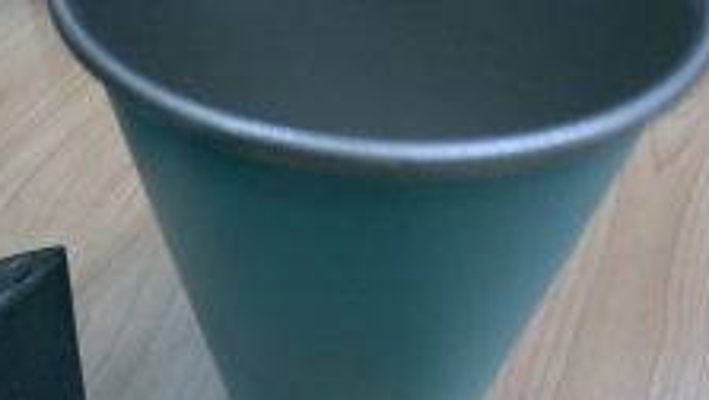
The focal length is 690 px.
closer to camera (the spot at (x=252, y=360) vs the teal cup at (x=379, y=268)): teal cup at (x=379, y=268)
